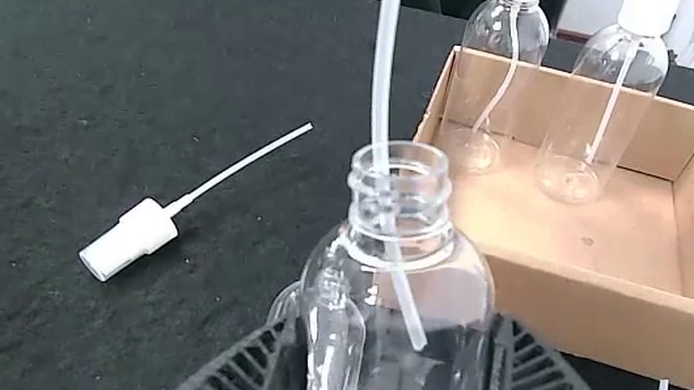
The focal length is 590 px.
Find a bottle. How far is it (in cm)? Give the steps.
Position in the image: (597, 119)
Endpoints: (586, 45), (660, 84)
Apparent span = sqrt((660 - 586)**2 + (84 - 45)**2) = 84 px
True span ~ 4.2 cm
Distance from the camera = focal length * true span / apparent span = 590 * 4.2 / 84 = 29.5 cm
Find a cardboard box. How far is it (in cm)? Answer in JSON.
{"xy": [671, 208], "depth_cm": 32.2}
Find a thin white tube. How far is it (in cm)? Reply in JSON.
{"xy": [664, 384], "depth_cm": 25.5}
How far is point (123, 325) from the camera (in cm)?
25.3
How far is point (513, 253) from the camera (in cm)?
23.7
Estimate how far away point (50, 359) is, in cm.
24.3
